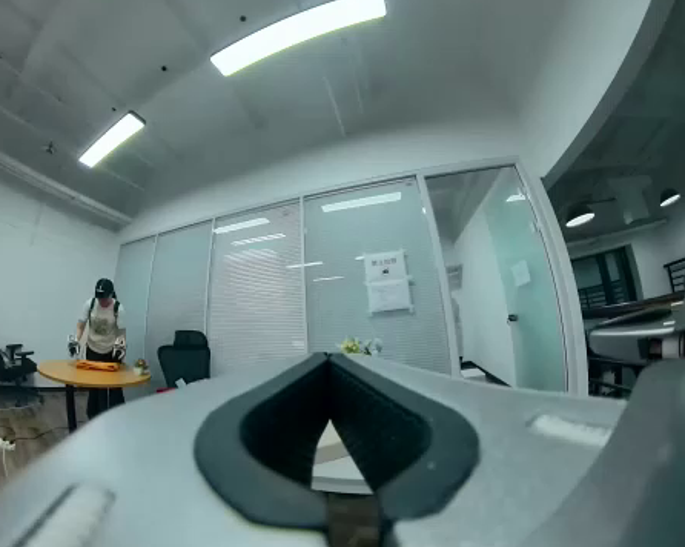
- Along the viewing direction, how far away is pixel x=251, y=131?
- 2.42 metres.
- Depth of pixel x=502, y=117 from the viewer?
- 1.73 metres.
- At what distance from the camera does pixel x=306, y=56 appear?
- 1.64 metres.
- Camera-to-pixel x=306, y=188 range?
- 2.08 metres.
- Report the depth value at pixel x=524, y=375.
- 1.97 metres.
